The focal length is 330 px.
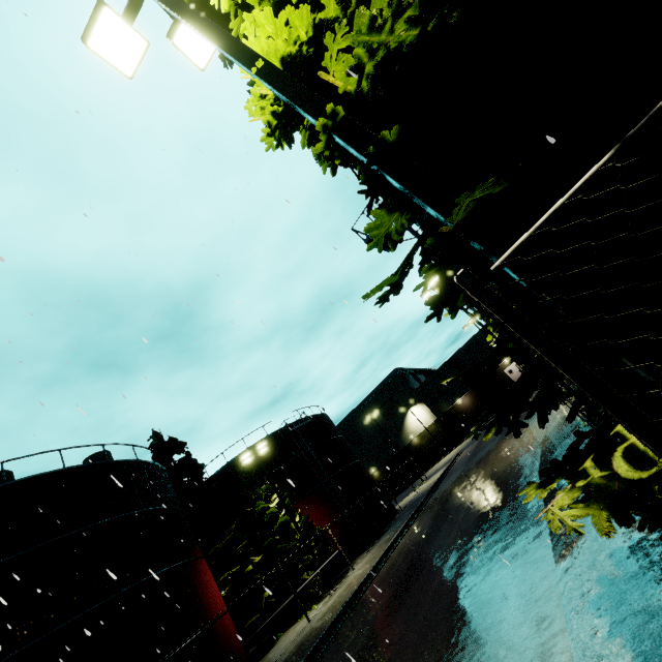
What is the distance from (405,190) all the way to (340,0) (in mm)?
2641

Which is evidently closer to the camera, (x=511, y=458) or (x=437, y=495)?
(x=511, y=458)

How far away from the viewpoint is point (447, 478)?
28547mm

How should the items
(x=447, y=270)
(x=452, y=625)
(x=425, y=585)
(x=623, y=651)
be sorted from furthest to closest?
(x=425, y=585)
(x=452, y=625)
(x=623, y=651)
(x=447, y=270)

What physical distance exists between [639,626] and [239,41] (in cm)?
772

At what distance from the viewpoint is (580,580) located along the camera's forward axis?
16.5 feet

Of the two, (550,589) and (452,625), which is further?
(452,625)

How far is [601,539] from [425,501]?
73.4ft

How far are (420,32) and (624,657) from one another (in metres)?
6.30

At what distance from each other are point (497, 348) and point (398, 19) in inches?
121

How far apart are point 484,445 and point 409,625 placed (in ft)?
80.0

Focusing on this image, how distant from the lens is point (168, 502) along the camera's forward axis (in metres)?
19.6

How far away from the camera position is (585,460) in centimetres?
261

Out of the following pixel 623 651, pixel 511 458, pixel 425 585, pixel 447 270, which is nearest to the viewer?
pixel 447 270

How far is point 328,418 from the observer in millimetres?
37562

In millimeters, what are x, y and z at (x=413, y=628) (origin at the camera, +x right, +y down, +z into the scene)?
(1997, 7223, 8039)

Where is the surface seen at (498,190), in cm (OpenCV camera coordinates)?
(93, -78, 184)

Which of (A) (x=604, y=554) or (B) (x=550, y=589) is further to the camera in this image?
(B) (x=550, y=589)

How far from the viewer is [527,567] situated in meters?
6.65

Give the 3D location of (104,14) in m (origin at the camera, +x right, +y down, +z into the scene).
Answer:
(-3.28, -4.59, 4.80)

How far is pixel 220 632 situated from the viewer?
648 inches

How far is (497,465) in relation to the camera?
17.6m

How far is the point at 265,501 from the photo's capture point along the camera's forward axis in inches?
987
